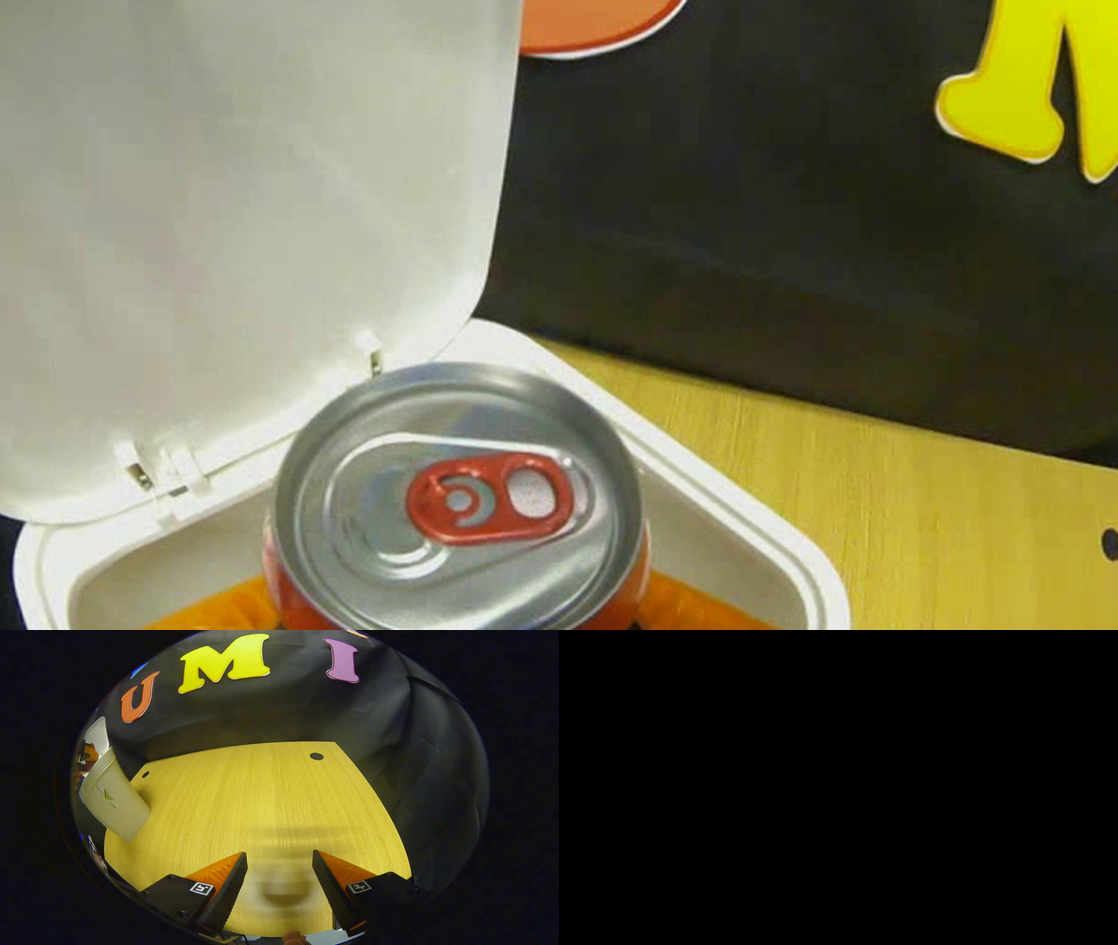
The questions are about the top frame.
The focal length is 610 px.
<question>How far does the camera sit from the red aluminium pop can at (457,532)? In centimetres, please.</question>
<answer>8.7 cm</answer>
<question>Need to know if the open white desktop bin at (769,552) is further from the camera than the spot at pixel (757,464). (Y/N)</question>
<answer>N</answer>
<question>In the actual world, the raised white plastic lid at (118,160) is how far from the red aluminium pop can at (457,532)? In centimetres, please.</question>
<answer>10.5 cm</answer>
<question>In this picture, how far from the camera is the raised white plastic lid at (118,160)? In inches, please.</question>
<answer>3.6 in</answer>
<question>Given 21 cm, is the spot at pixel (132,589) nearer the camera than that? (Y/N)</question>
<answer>Y</answer>
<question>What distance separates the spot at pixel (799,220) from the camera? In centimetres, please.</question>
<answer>41.2 cm</answer>
